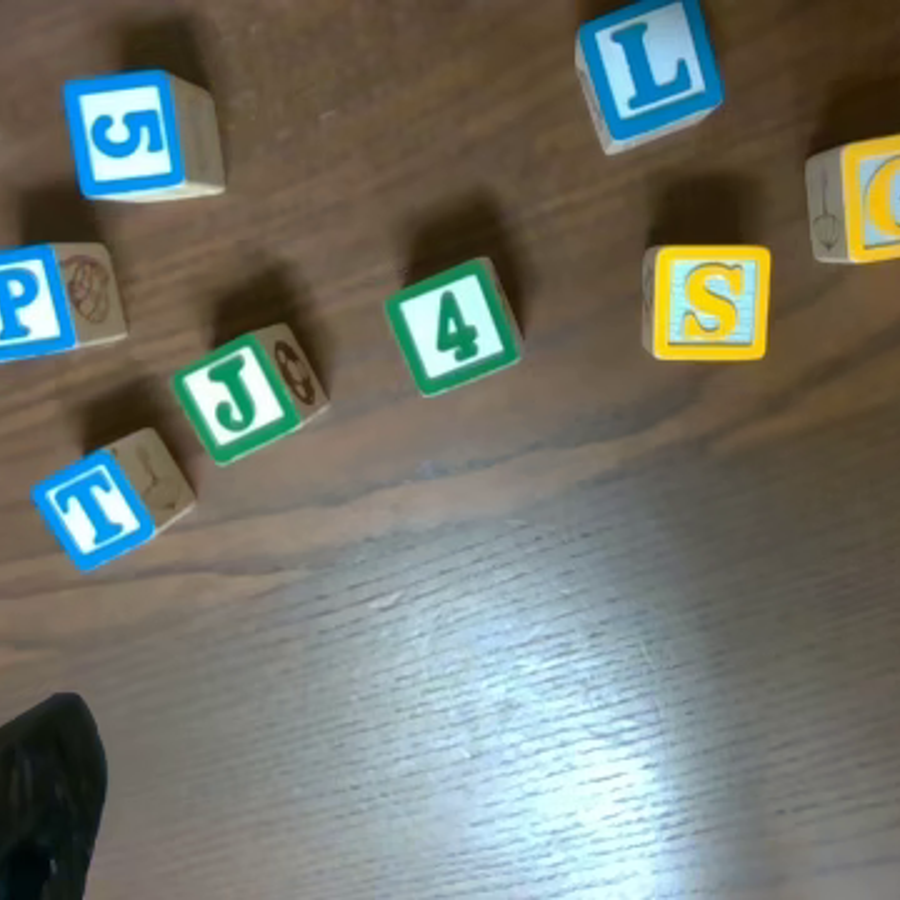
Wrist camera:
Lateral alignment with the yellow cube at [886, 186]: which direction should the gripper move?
right
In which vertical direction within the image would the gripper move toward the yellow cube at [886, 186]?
up
